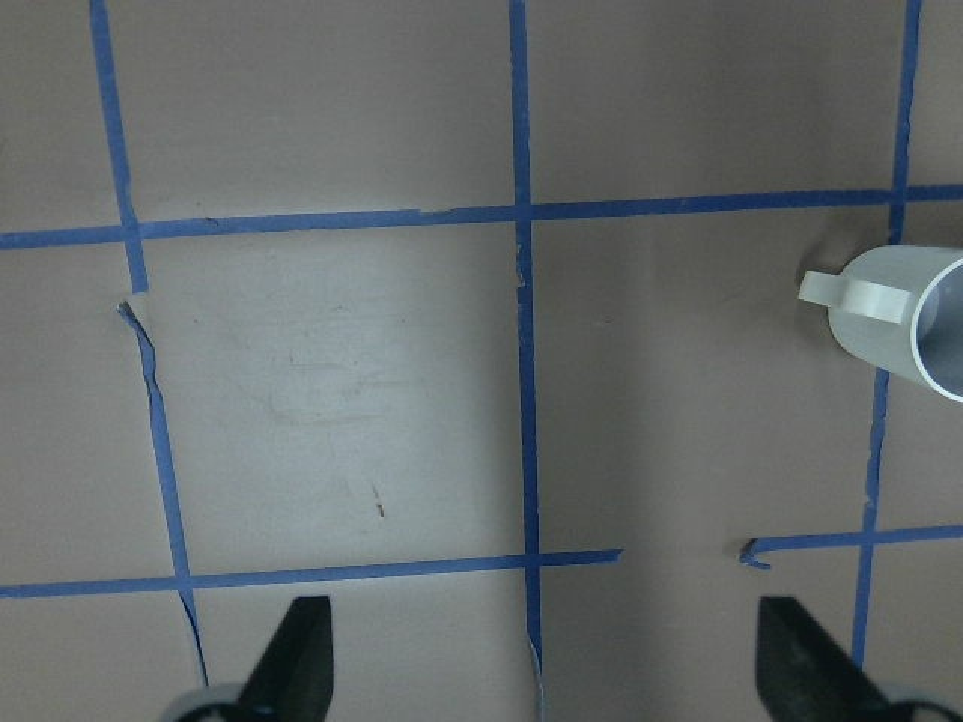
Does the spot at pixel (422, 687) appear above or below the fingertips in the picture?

below

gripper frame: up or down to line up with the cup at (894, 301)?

up

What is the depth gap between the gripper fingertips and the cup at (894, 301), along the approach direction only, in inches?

about 8.7 inches

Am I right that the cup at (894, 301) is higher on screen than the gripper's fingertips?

yes

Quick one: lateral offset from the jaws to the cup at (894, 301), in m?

right 0.207 metres

